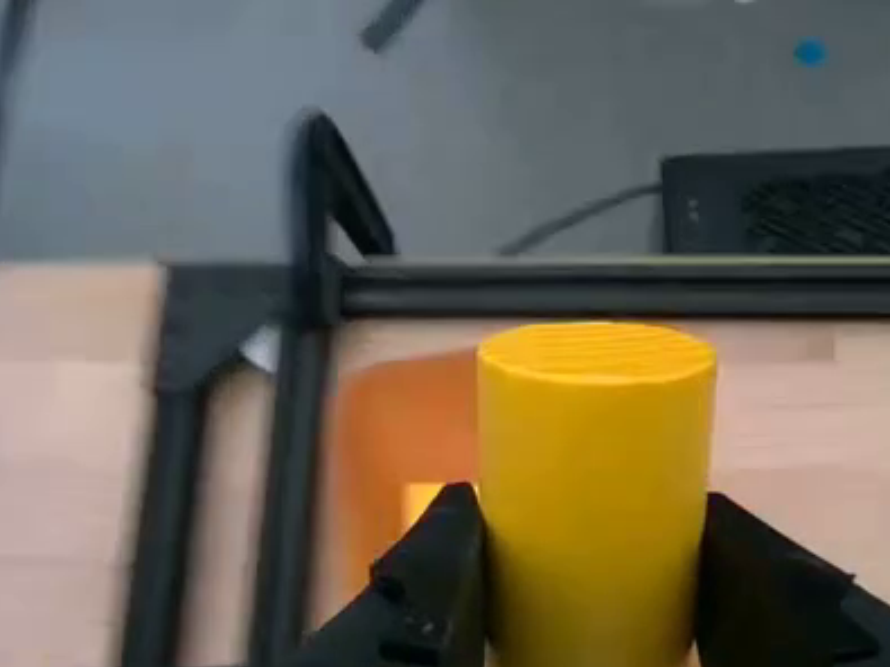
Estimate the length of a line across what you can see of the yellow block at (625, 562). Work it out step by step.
Actual size ≈ 2.5 cm
Edges: (493, 561), (698, 564)
Apparent size = √((698 - 493)² + (564 - 561)²) = 205 px
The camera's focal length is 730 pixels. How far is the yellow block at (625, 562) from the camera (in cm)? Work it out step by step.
Distance from the camera = focal length · actual size / apparent size = 730 · 2.5 / 205 = 8.9 cm
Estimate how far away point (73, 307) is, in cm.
35.6
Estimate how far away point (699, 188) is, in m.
0.629
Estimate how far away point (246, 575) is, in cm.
31.3
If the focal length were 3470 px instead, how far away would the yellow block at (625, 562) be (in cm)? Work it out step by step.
Distance from the camera = focal length · actual size / apparent size = 3470 · 2.5 / 205 = 42.3 cm
